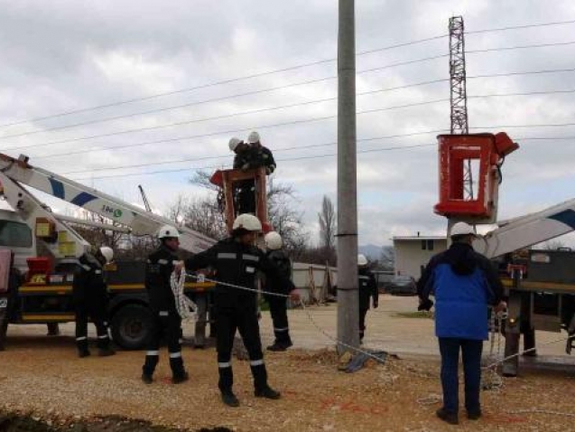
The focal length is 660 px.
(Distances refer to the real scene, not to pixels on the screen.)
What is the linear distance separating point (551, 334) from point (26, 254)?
13.1 metres

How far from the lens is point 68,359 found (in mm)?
10185

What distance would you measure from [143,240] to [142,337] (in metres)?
21.7

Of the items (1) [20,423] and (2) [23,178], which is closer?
(1) [20,423]

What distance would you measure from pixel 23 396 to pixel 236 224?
318 cm

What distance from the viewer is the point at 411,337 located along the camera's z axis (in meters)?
15.6

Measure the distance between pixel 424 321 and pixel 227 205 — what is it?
13.0 meters

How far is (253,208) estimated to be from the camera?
1063cm

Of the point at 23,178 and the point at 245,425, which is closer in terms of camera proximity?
the point at 245,425

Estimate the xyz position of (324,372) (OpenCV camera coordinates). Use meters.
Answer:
(0.48, 2.03, 8.59)

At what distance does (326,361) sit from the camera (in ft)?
30.3

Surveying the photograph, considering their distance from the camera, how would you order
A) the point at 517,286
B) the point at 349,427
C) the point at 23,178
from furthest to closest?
the point at 23,178 → the point at 517,286 → the point at 349,427

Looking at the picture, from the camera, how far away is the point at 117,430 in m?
6.30

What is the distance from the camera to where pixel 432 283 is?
6887 millimetres

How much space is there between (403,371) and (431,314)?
16.9 m

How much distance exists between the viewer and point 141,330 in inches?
433

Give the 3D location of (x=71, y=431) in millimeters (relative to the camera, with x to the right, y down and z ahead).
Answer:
(-2097, 2094, 6334)

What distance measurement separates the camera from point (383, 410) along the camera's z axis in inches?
265

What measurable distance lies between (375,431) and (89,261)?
603 cm

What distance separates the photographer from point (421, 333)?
16.7 metres

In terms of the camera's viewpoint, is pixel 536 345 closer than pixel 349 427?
No

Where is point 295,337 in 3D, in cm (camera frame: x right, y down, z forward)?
(17, 262, 1428)

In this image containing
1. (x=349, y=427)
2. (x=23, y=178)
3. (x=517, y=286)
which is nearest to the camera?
(x=349, y=427)
